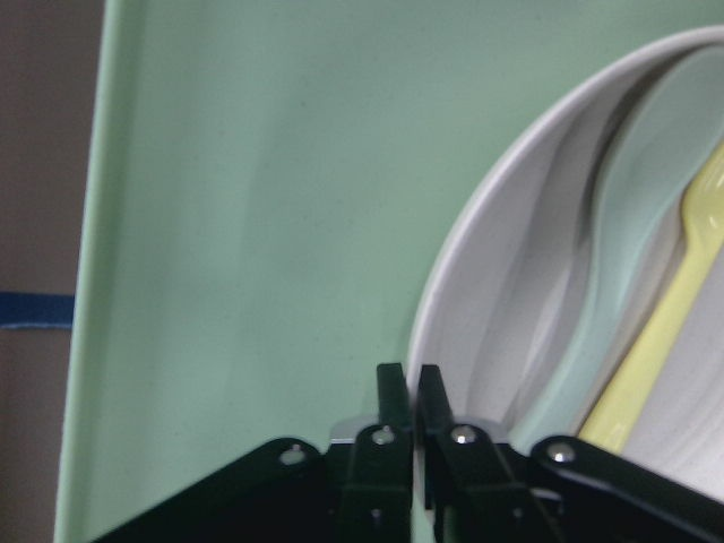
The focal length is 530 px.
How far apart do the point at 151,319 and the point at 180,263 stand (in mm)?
18

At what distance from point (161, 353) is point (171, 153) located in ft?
0.18

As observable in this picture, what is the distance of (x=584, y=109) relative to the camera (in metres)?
0.15

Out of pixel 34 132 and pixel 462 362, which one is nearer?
pixel 34 132

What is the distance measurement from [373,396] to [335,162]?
7.9 cm

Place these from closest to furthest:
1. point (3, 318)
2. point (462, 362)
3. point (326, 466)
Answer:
point (326, 466) < point (3, 318) < point (462, 362)

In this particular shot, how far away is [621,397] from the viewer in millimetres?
197

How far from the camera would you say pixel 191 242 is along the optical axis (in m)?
0.14

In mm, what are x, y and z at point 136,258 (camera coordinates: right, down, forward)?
(-62, -3, 140)

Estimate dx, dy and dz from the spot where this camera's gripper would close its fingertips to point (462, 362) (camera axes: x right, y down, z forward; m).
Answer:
(0.018, -0.008, 0.015)

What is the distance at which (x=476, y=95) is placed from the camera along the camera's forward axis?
0.16 m

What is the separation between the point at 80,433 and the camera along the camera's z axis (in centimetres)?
14.8

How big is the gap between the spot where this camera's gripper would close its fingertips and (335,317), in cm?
3.3

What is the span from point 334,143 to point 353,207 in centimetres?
1.9

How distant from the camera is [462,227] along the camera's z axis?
0.15 metres

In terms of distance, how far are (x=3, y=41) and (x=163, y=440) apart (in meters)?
0.11

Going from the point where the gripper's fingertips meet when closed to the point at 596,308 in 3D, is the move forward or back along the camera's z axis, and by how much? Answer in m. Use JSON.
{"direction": "forward", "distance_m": 0.028}

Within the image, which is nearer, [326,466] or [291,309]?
[326,466]

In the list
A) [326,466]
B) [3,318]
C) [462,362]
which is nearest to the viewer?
[326,466]

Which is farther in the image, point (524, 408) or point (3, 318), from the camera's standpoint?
point (524, 408)

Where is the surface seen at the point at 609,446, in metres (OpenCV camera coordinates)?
(0.090, 0.067, 0.200)

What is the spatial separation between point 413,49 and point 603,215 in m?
0.08

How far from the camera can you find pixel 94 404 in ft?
0.48

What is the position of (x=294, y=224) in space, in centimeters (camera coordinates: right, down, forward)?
(-2.2, -1.3, 15.2)

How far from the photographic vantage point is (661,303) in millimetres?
191

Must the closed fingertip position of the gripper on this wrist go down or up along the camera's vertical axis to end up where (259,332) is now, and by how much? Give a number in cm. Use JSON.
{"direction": "up", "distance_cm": 2.0}

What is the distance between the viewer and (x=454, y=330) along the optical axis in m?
0.17
